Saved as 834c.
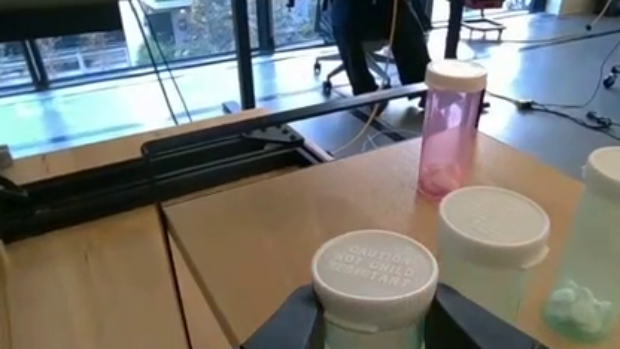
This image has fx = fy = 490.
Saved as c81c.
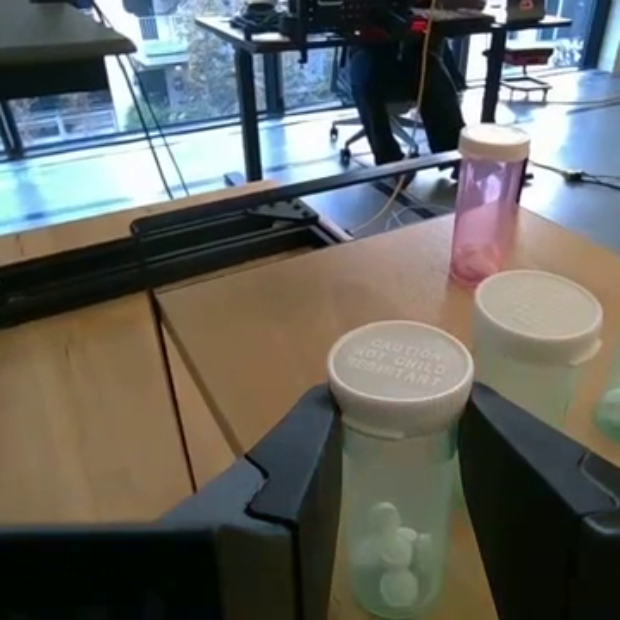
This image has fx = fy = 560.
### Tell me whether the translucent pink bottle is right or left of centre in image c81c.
right

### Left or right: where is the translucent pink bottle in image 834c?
right

